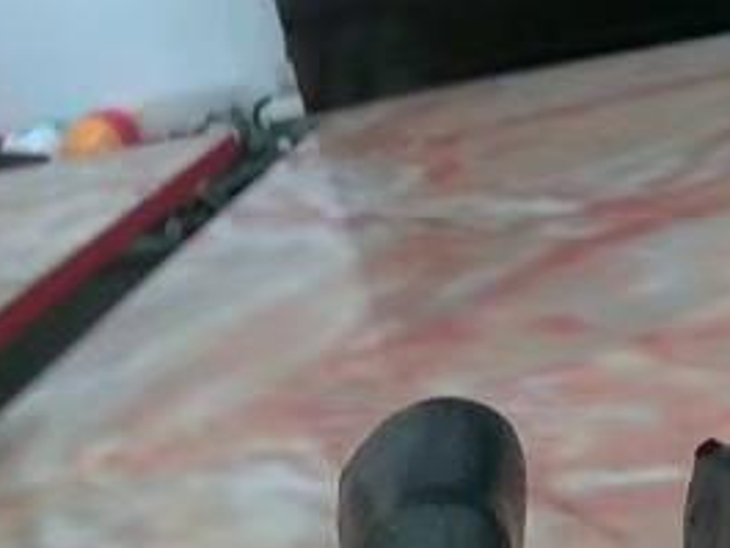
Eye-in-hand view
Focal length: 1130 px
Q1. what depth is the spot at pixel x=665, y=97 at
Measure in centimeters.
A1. 71.8 cm

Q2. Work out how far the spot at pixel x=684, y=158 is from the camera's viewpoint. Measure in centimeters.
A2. 58.9 cm

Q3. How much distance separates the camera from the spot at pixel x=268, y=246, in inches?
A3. 25.2 in

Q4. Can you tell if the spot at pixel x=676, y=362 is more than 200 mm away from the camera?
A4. Yes

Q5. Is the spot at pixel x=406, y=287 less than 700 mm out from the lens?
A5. Yes

